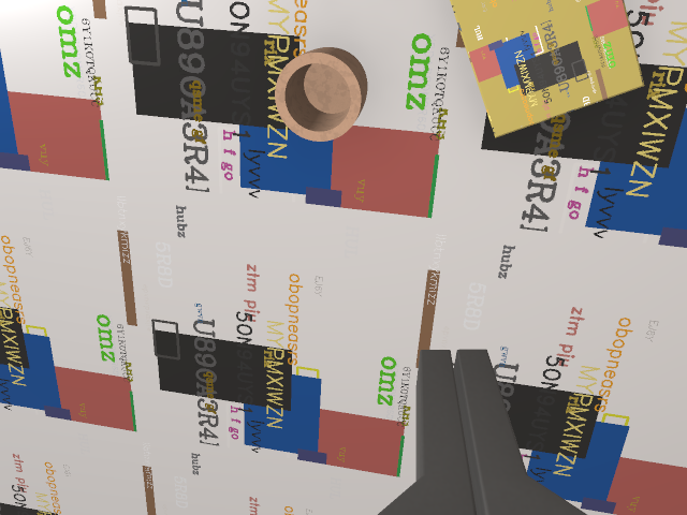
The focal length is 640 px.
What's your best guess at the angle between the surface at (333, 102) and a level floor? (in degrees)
0
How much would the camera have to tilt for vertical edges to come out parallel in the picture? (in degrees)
63
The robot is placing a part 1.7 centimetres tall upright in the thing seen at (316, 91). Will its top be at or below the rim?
yes
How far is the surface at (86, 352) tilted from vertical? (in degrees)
90
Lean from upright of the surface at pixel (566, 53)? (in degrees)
90
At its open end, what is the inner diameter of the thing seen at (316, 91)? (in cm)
3.1
